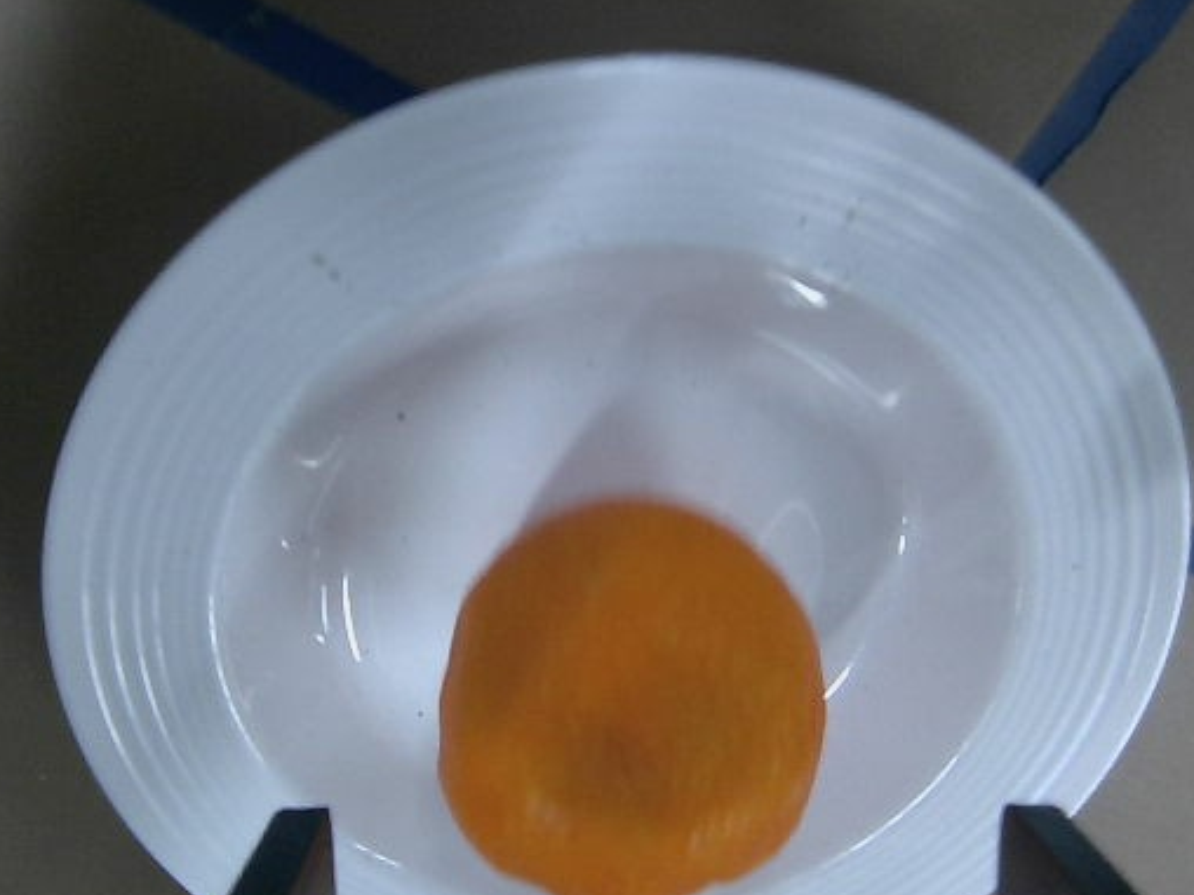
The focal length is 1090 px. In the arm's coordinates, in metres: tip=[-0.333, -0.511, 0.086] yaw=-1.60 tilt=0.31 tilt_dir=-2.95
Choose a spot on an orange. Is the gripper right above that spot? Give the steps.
Orange: at (635, 698)
Going straight down, the gripper lands at: (620, 655)
Gap right in the image ≈ 0.002 m
Gap up in the image ≈ -0.006 m
Image right, in the arm's axes = (cos(yaw), sin(yaw)) = (cos(-1.60), sin(-1.60)) = (-0.029, -1.000)
Image up, in the arm's axes = (-sin(yaw), cos(yaw)) = (1.000, -0.029)
Move = gap right × image right + gap up × image up = 0.002 × (-0.029, -1.000) + (-0.006) × (1.000, -0.029) = (-0.006, -0.002) m
Target = tip + move = (-0.333, -0.511) + (-0.006, -0.002) = (-0.339, -0.513) m
Distance to move = √((-0.006)² + (-0.002)²) = 0.006 m
Lined up (within 0.02 m)? 0.006 < 0.02, so yes
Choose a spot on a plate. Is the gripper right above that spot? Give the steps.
Plate: at (739, 290)
Going straight down, the gripper lands at: (620, 655)
Gap right in the image ≈ 0.025 m
Gap up in the image ≈ 0.063 m
Image right, in the arm's axes = (cos(yaw), sin(yaw)) = (cos(-1.60), sin(-1.60)) = (-0.029, -1.000)
Image up, in the arm's axes = (-sin(yaw), cos(yaw)) = (1.000, -0.029)
Move = gap right × image right + gap up × image up = 0.025 × (-0.029, -1.000) + 0.063 × (1.000, -0.029) = (0.062, -0.027) m
Target = tip + move = (-0.333, -0.511) + (0.062, -0.027) = (-0.271, -0.538) m
Distance to move = √(0.062² + (-0.027)²) = 0.068 m
Lined up (within 0.02 m)? 0.068 ≥ 0.02, so no
